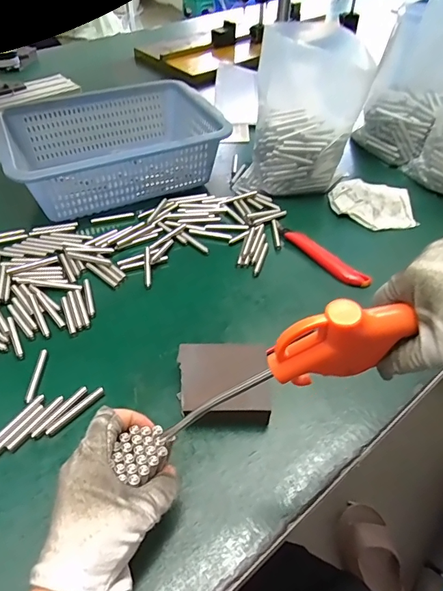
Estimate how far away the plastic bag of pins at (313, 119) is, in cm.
57.4
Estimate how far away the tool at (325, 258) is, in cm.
52.1
